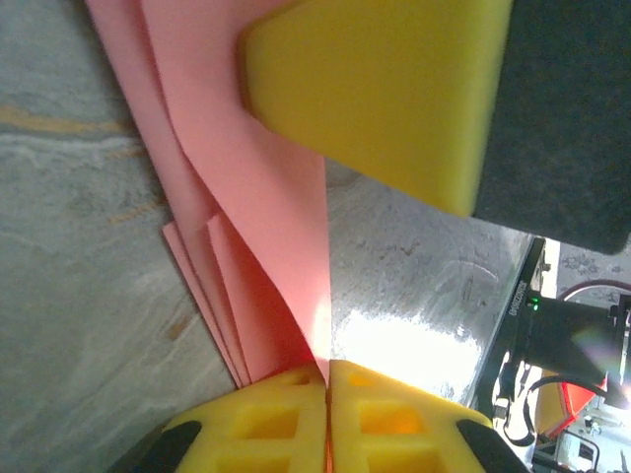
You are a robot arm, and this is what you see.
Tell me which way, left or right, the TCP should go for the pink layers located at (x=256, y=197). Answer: I'm going with left.
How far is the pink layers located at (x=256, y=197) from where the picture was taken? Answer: It's about 2.9 in away.
